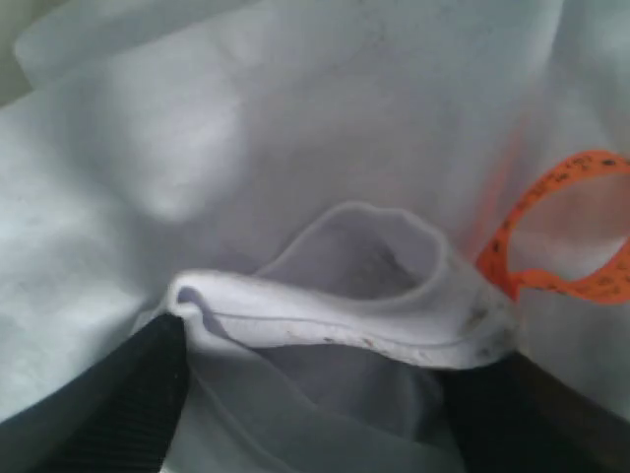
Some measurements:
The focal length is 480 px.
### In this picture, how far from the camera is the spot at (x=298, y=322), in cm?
Approx. 10 cm.

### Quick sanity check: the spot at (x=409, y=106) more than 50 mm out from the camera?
Yes.

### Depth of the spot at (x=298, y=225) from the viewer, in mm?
Approx. 119 mm.

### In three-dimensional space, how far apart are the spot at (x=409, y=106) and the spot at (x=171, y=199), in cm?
Approx. 6 cm.

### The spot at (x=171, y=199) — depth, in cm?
Approx. 12 cm.

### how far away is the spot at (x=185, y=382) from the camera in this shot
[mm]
Approx. 119 mm.

